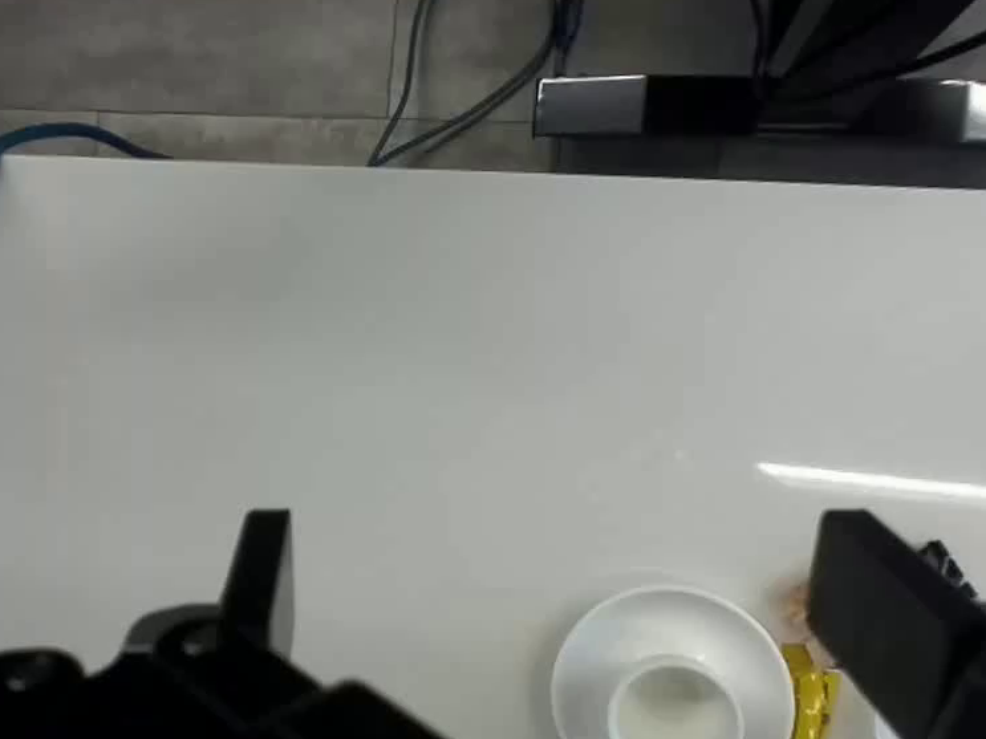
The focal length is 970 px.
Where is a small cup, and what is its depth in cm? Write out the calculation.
Location: (677, 709)
Endpoints: (608, 705), (738, 705)
Apparent span = 738 - 608 = 130 px
Physical span ~ 6.8 cm
Distance = focal length * physical span / apparent span = 970 * 6.8 / 130 = 50.7 cm
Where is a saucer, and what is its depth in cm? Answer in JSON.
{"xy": [619, 637], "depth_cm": 50.9}
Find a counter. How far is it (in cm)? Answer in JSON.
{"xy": [365, 338], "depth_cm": 54.4}
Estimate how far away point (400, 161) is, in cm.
128.2
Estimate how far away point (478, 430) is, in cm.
53.1
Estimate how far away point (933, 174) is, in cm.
111.0
